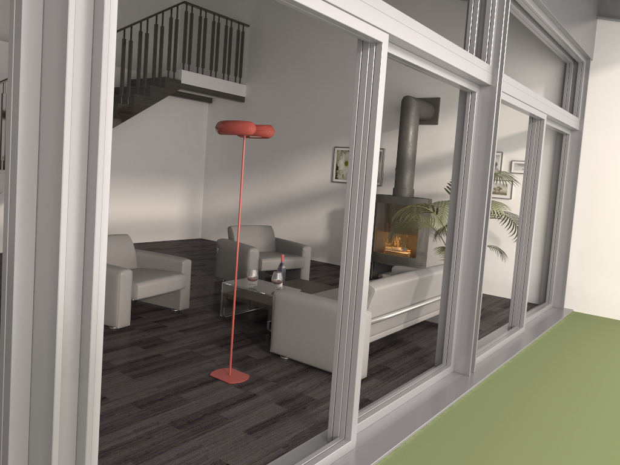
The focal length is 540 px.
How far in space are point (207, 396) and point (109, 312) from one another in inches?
63.5

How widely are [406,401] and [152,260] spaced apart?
3.03 meters

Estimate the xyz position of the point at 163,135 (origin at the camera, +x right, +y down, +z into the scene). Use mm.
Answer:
(-2678, -1400, 9827)

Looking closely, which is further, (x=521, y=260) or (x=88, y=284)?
(x=521, y=260)

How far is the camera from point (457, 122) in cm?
413

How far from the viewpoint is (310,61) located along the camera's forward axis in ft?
29.7

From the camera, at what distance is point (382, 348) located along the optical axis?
15.4 feet

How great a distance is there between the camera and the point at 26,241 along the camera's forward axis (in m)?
1.47

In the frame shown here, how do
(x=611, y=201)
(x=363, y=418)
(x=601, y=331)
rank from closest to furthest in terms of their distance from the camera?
(x=363, y=418), (x=601, y=331), (x=611, y=201)

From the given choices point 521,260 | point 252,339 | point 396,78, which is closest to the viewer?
point 252,339

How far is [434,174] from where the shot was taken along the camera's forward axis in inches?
305

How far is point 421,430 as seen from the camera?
320 cm

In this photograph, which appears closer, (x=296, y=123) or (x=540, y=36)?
(x=540, y=36)

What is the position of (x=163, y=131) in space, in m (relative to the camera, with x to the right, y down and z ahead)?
(-2.68, -1.46, 9.81)

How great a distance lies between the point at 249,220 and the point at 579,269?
5588mm

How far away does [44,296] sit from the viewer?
1469 millimetres

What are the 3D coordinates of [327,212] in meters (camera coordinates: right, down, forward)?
(0.29, 0.01, 8.90)

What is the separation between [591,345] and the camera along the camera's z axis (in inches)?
206

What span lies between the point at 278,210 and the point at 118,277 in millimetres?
5117

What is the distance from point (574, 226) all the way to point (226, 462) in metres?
5.50

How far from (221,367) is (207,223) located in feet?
22.5

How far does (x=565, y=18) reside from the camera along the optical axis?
5256 millimetres

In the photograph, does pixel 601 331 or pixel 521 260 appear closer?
pixel 521 260
